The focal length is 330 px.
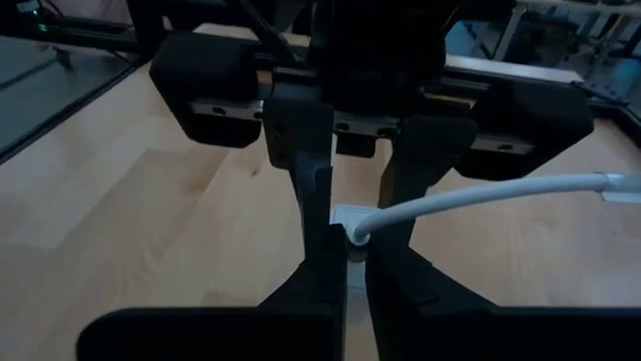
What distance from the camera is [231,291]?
233 millimetres

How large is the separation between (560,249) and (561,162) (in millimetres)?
152

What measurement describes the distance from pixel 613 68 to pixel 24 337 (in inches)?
158.62

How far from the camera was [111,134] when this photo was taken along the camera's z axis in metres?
0.354

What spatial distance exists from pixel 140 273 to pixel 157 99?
0.262 m

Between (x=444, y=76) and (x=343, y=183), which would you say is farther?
(x=444, y=76)

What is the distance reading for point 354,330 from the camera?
220mm

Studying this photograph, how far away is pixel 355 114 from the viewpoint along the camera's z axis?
0.511 feet

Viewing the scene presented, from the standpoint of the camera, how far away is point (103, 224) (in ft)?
0.870

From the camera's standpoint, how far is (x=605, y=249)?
29.4 cm

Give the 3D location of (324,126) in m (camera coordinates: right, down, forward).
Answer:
(0.000, -0.023, 0.140)

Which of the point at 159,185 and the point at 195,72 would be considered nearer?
the point at 195,72

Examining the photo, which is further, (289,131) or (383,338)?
(289,131)

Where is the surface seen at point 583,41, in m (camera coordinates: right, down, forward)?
(2.408, -1.295, 2.984)

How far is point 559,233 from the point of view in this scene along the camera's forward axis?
30.4cm

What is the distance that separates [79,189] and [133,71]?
0.253 meters

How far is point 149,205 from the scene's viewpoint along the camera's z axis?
0.285 m

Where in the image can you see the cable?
(471, 201)
